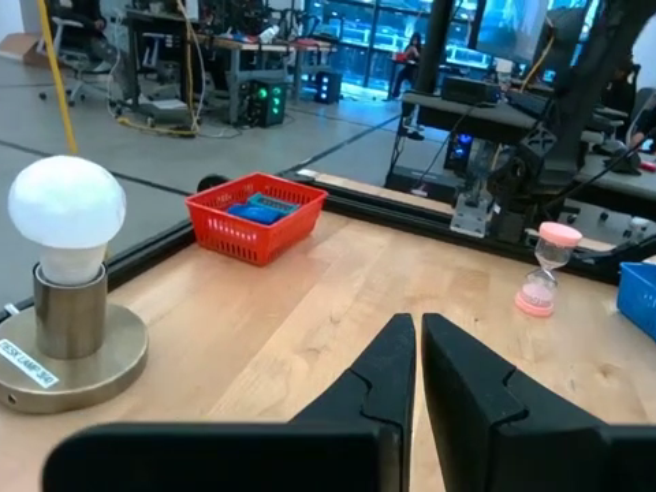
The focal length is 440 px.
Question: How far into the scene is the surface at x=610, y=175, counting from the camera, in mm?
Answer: 881 millimeters or so.

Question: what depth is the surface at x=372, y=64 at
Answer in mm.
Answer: That's 4837 millimeters.

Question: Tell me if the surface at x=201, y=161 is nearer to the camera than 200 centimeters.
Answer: no

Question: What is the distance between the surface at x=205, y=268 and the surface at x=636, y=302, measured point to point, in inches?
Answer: I'd say 19.1 inches.

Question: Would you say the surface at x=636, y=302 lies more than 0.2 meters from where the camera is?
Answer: yes

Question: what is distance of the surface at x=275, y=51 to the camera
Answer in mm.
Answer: It's roughly 4681 millimeters from the lens.

